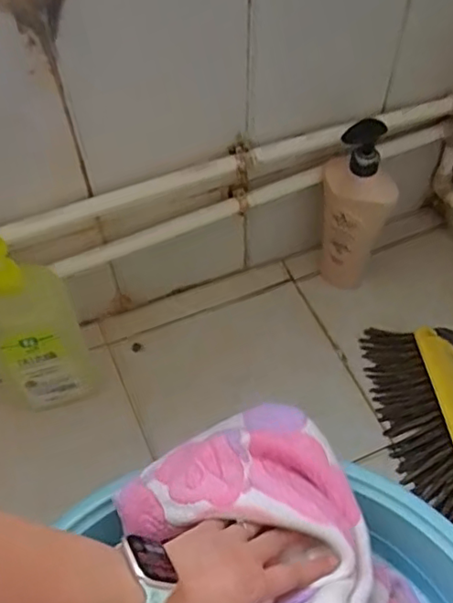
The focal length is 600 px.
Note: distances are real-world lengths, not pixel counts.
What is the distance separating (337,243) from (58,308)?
393 mm

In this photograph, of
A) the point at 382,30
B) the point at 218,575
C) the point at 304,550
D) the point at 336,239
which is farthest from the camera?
the point at 336,239

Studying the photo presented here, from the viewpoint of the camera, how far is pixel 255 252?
3.068 feet

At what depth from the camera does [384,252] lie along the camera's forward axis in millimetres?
980

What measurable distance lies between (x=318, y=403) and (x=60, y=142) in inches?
18.32

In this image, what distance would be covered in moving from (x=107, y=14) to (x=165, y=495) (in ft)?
1.50

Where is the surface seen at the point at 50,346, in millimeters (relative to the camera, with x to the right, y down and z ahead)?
(-200, 53, 691)

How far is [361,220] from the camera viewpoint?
0.80 meters

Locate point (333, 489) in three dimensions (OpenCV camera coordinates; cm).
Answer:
(9.9, 17.5, 53.7)

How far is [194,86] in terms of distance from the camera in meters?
0.75

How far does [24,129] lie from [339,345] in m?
0.50

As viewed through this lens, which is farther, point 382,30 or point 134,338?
point 134,338

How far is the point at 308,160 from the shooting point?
0.80 meters

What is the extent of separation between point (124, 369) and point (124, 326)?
3.13 inches

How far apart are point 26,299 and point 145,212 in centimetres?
18.0

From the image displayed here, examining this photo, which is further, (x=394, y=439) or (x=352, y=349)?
(x=352, y=349)

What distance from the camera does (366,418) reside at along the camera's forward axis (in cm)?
80.6

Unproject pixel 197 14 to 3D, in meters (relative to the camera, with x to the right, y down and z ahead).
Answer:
(-0.029, -0.298, 0.660)

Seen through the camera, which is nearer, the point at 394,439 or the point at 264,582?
the point at 264,582

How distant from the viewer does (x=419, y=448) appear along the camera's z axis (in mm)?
766

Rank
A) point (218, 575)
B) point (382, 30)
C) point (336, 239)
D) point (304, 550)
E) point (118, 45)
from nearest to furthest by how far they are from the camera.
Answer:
point (218, 575)
point (304, 550)
point (118, 45)
point (382, 30)
point (336, 239)

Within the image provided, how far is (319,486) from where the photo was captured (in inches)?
21.20

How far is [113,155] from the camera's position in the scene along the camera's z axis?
0.78m
